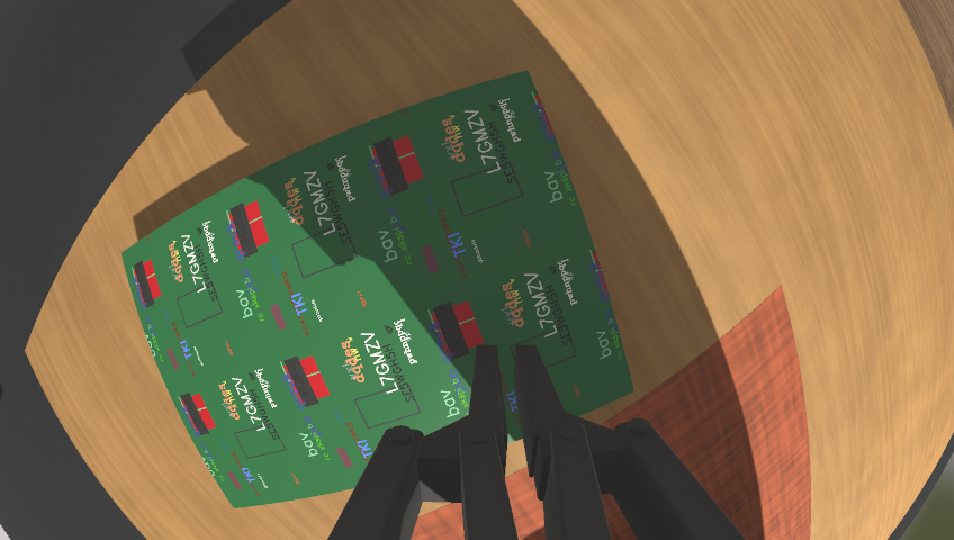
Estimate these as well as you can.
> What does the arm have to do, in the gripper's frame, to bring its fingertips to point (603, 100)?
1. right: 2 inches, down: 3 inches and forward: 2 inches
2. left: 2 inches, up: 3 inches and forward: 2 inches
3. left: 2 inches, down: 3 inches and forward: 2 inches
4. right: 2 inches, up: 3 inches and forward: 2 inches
4. right: 2 inches, up: 3 inches and forward: 2 inches
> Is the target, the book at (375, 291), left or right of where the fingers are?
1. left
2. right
1. left
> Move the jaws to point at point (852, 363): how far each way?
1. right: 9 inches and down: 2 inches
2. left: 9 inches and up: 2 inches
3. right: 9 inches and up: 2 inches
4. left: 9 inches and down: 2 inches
1. right: 9 inches and down: 2 inches
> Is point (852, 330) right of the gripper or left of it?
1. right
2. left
1. right
